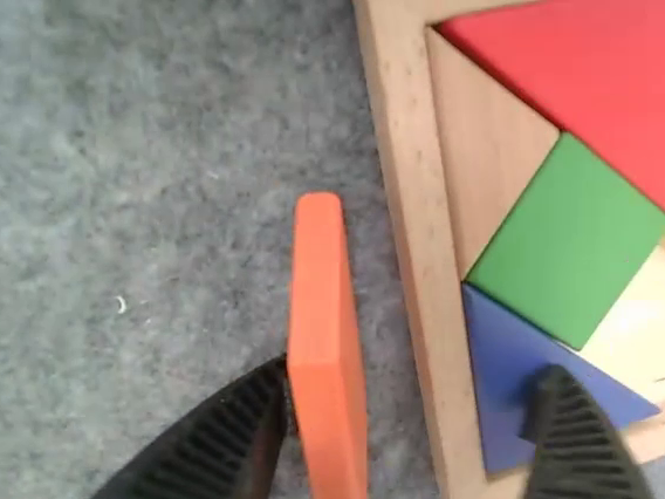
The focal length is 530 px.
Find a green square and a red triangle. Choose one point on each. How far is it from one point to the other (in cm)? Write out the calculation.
Green square: at (569, 240), depth ≈ 11.8 cm
Red triangle: at (587, 82), depth ≈ 10.8 cm
Gap across the image ≈ 3.2 cm
Depth gap = 11.8 - 10.8 = 1.0 cm
Distance = √(gap across the image² + depth gap²) = √(3.2² + 1.0²) = 3.4 cm
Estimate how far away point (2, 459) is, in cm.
10.6
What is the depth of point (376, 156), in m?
0.111
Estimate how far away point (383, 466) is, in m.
0.131
